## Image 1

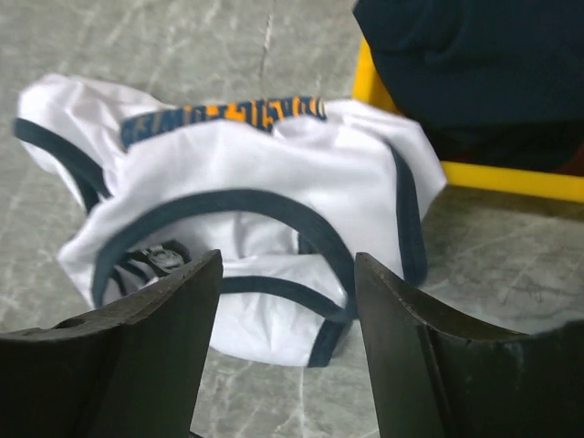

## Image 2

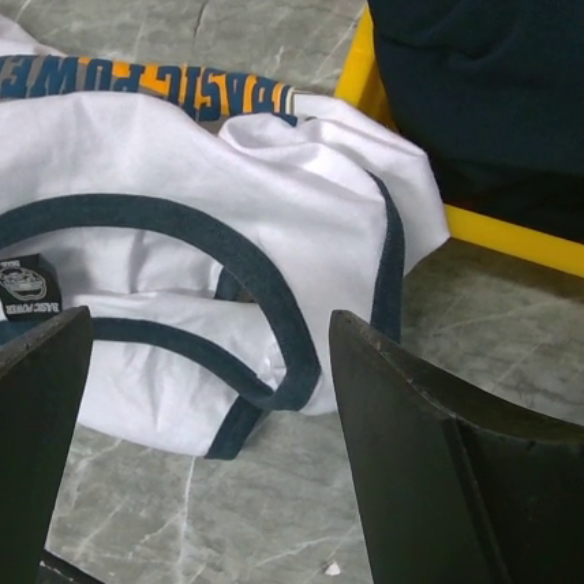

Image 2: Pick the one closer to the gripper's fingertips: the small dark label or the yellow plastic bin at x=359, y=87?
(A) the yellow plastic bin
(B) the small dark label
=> (A)
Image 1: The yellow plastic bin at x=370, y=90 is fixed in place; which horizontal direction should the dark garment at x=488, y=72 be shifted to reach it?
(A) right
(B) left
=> (B)
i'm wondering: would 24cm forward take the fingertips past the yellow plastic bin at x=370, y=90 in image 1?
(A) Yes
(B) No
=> (A)
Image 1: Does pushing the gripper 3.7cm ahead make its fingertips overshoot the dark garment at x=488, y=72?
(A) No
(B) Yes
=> (A)
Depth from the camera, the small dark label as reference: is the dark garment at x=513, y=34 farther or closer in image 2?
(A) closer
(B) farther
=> (A)
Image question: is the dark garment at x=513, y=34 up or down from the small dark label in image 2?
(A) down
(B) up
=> (B)
